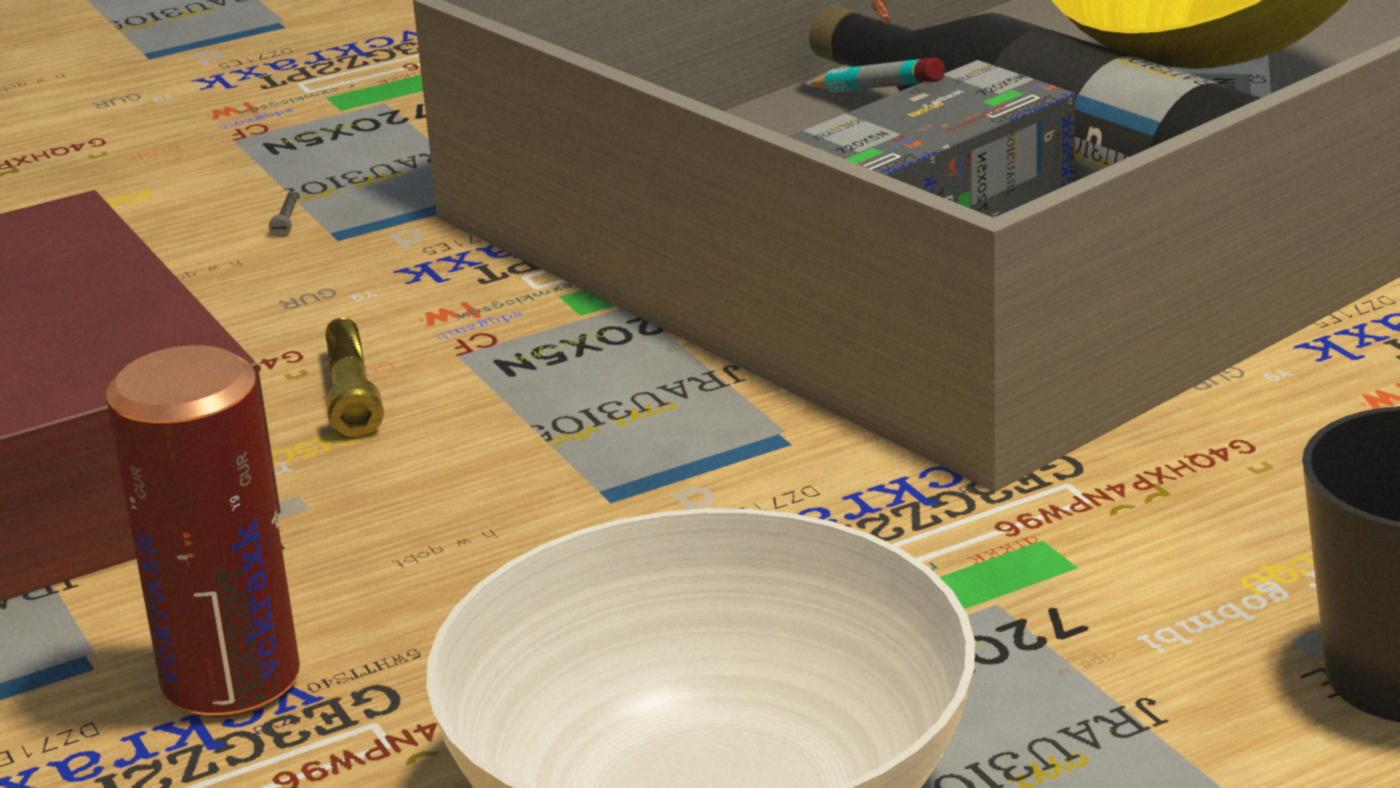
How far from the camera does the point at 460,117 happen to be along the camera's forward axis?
4.325 feet

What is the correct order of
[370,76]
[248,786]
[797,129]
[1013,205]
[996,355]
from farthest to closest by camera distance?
[370,76], [797,129], [1013,205], [996,355], [248,786]

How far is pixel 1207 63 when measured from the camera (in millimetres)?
1307

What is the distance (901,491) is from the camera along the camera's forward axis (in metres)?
1.102

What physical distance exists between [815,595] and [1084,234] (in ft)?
0.701

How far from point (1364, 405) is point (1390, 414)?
0.187 meters

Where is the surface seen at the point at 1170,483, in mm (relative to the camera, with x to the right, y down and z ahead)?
(196, 37, 1096)

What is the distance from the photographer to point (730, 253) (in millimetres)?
1182

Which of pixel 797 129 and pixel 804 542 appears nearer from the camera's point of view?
pixel 804 542

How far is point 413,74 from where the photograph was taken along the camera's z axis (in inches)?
61.08

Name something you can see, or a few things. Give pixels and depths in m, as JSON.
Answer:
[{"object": "marker", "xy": [881, 75], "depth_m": 1.320}, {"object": "bolt", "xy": [350, 384], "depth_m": 1.161}]

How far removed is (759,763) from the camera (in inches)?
36.83

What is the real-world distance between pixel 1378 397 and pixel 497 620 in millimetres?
432

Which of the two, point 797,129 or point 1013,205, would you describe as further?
point 797,129

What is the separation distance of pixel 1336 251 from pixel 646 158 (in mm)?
319

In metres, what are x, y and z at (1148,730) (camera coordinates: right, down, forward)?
(0.161, 0.121, 0.947)

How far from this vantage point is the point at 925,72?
4.224 ft

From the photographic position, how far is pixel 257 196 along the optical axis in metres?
1.408
